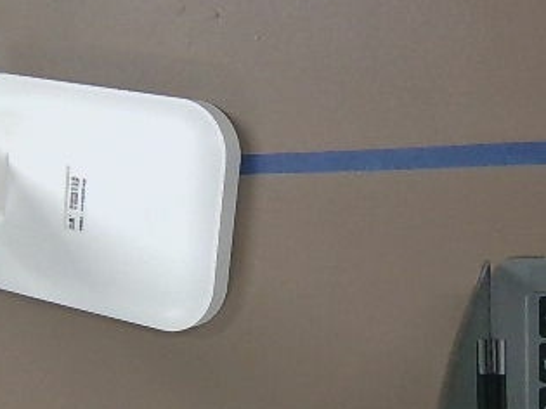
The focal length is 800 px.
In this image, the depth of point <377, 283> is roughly 15 inches.
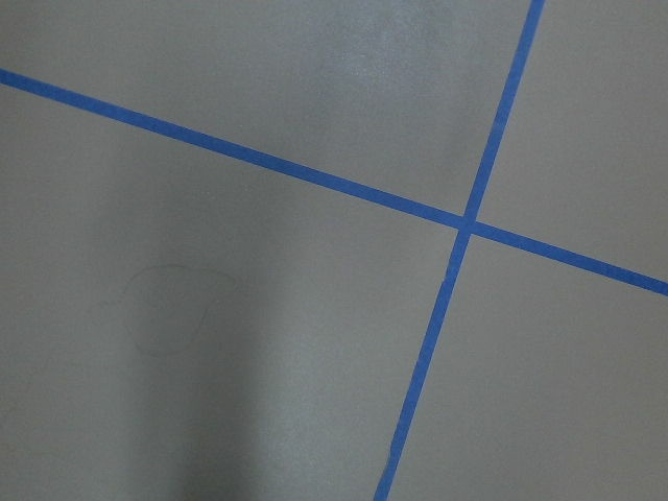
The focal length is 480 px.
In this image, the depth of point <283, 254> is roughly 14 inches.
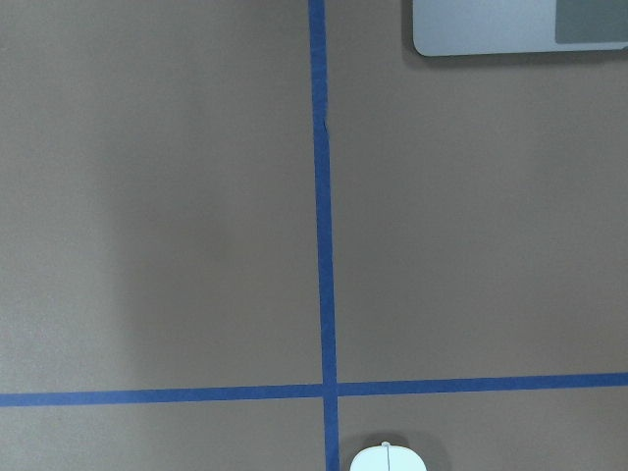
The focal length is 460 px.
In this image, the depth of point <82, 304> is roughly 12 inches.
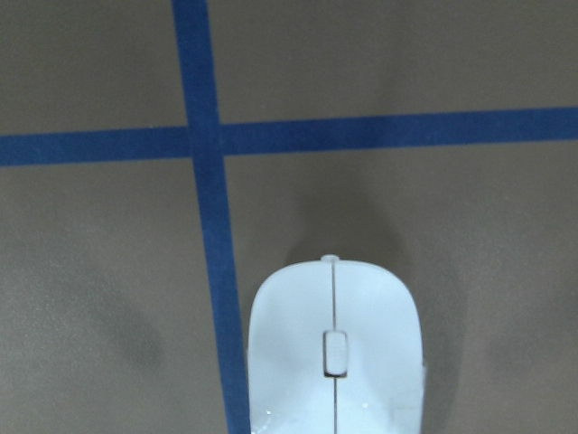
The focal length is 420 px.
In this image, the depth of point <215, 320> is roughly 6 inches.
